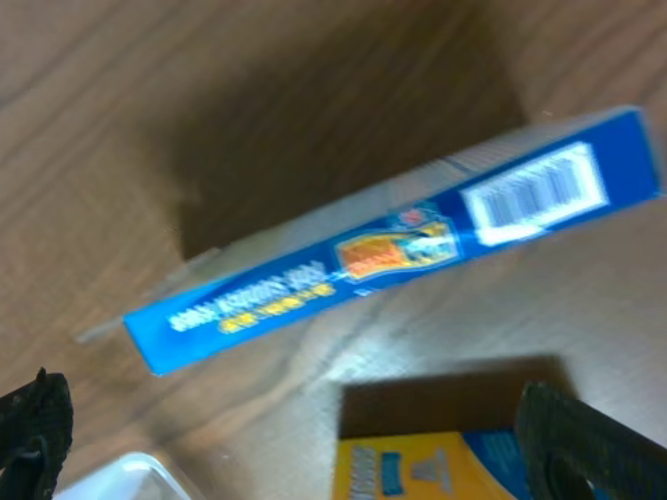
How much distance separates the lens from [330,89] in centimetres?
22.4

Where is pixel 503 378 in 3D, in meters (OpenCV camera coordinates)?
(0.092, 0.070, 0.255)

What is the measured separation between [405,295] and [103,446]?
0.235 metres

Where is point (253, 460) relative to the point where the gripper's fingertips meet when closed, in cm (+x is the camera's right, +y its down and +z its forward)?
(-4.4, 10.3, 19.5)

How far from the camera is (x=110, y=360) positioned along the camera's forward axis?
0.282 m

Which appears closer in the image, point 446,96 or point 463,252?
point 463,252

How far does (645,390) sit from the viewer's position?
249mm

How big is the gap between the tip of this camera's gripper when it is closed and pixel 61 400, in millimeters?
48

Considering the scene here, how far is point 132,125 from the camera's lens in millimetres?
239

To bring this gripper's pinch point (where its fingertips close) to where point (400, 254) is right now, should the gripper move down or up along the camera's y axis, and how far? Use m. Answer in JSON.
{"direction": "up", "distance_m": 0.033}

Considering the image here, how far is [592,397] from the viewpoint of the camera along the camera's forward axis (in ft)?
0.831

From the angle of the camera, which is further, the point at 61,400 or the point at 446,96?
the point at 446,96

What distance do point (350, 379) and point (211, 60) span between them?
192mm

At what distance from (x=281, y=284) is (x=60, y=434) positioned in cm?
7.3

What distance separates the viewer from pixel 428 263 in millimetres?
137

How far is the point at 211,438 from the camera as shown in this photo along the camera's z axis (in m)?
0.289

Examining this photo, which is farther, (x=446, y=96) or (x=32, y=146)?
(x=32, y=146)

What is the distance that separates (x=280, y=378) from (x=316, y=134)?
0.145 m

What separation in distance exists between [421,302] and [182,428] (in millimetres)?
177

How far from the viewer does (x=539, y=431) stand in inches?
3.60

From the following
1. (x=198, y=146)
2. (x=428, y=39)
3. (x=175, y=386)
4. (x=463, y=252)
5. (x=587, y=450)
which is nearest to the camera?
(x=587, y=450)

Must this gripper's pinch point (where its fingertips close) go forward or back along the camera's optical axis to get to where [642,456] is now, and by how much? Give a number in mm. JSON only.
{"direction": "back", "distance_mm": 26}

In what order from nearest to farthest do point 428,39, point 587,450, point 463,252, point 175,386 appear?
point 587,450, point 463,252, point 428,39, point 175,386

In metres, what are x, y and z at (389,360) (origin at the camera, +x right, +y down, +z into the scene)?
(0.031, 0.063, 0.260)

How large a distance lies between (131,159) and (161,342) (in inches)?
5.24

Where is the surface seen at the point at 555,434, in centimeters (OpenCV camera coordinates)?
(4.1, 3.4, 8.7)

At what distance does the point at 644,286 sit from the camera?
0.771 ft
